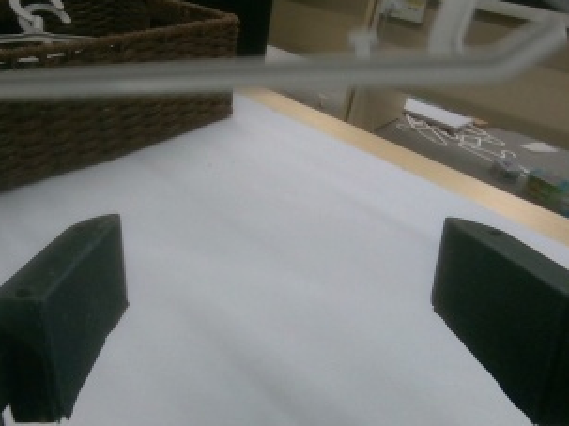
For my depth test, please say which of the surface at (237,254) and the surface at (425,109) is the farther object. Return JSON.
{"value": "surface at (425,109)"}
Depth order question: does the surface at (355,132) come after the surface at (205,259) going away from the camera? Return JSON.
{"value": true}
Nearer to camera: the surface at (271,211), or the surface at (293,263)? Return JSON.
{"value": "surface at (293,263)"}
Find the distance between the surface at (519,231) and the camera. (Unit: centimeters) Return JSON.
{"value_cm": 42.4}
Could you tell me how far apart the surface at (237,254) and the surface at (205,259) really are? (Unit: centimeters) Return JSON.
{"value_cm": 2.7}
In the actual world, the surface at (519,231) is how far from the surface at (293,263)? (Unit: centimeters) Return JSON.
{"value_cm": 23.9}
